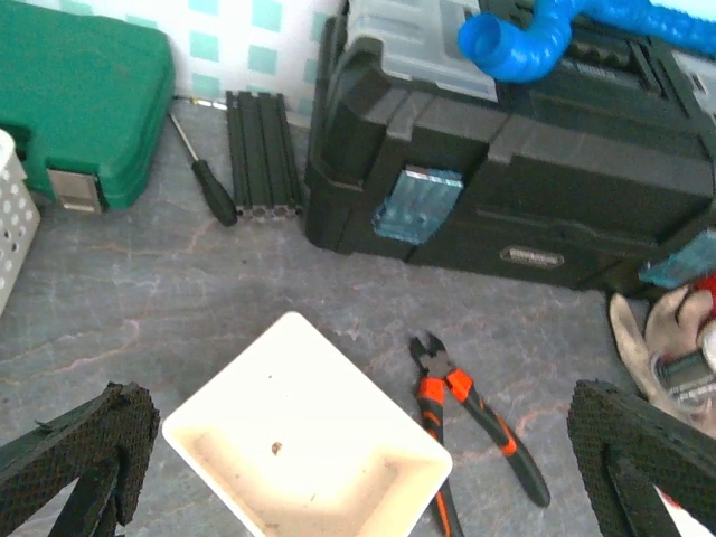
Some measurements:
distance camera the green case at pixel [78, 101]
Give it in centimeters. Roughly 36.5 cm from the viewpoint.
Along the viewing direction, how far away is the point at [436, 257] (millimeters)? Looks like 414 mm.
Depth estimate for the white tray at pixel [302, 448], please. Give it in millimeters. Its depth is about 322 mm.
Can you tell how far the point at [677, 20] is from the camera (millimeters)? 394 mm, roughly.
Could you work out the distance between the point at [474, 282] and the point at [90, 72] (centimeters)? Roughly 40.6 cm.
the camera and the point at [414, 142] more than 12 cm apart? Yes.
